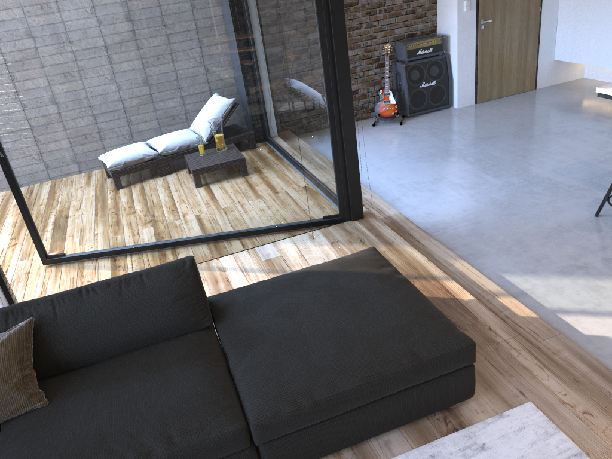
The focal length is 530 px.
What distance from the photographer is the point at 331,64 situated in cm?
361

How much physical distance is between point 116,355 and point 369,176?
355cm

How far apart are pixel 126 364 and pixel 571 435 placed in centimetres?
193

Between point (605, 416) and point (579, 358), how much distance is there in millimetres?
485

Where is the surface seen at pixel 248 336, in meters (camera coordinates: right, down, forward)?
(-0.27, 0.46, 2.46)

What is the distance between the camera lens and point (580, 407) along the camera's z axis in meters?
2.30

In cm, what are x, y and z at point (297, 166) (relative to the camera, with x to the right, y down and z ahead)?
(-6, -53, 397)

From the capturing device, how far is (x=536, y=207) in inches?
172

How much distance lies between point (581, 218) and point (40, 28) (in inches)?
162

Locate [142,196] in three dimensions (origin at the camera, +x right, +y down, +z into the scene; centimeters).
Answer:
(-124, -31, 402)

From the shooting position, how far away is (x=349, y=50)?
22.2ft

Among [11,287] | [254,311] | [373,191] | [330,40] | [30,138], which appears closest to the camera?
[254,311]

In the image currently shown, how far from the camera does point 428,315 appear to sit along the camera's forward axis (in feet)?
7.90

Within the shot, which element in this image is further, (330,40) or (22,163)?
(22,163)

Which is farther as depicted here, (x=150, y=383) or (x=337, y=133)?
(x=337, y=133)

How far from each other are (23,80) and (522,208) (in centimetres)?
389

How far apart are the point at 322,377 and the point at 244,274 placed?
1.62 metres

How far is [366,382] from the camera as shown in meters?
2.13

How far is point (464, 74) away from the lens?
22.8 feet

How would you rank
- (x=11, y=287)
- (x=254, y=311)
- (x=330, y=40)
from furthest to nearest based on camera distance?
(x=11, y=287) → (x=330, y=40) → (x=254, y=311)

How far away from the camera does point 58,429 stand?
2073 millimetres

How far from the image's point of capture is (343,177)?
13.1 ft
